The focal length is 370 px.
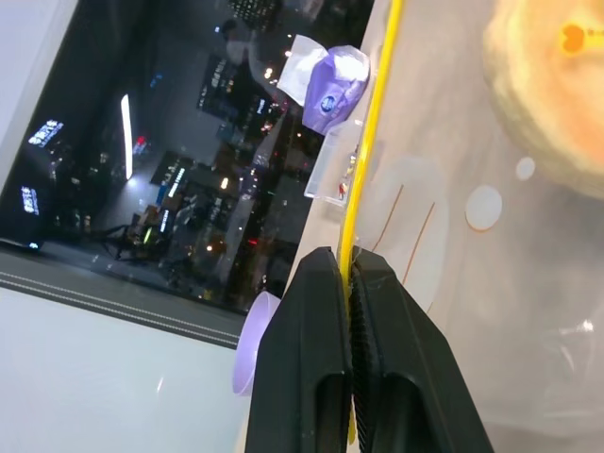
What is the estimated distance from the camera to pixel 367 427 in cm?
6.6

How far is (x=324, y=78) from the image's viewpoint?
478 mm

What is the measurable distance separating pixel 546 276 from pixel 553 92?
0.304 feet

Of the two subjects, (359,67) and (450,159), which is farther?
(359,67)

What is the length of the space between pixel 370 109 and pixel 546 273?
5.34 inches

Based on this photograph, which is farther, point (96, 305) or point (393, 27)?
point (96, 305)

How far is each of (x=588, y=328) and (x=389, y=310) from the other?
13.4 centimetres

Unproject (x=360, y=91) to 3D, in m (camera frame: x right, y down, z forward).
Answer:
(0.076, -0.180, 0.480)

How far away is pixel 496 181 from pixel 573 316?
0.319 feet

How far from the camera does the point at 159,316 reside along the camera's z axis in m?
0.955

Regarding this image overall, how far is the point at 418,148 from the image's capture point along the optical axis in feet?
1.095

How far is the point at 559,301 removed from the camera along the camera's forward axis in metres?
0.167

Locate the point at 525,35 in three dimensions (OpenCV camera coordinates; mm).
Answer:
(75, -65, 123)

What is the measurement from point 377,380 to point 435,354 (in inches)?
0.46

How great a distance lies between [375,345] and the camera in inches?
2.54

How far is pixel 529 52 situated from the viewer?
0.123 metres

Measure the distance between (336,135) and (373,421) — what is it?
1.593 feet

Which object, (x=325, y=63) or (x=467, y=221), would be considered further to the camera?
(x=325, y=63)

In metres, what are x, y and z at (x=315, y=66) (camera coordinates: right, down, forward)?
(0.017, -0.210, 0.477)

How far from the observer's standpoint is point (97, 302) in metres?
0.899

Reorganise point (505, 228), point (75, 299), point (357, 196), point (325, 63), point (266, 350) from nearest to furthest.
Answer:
point (266, 350), point (357, 196), point (505, 228), point (325, 63), point (75, 299)

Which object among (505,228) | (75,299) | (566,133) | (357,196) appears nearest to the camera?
(357,196)

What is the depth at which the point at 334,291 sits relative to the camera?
7.5 cm
